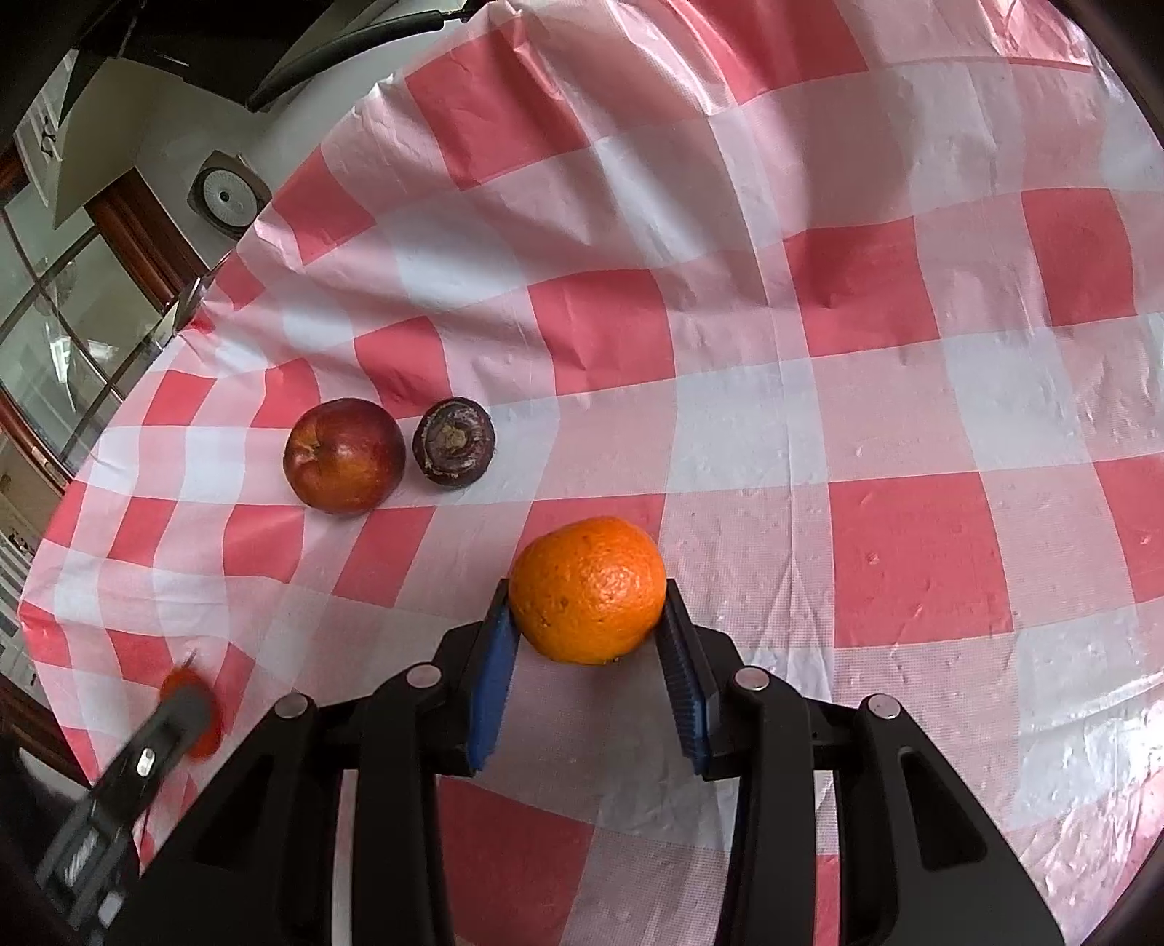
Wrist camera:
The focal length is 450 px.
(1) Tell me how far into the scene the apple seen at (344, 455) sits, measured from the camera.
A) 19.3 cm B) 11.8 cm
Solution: A
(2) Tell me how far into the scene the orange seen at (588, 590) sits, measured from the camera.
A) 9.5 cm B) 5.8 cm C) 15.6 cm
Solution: A
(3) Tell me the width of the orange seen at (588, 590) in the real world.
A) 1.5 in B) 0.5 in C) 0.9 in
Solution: A
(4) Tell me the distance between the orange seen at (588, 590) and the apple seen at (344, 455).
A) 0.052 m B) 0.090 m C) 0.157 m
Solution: C
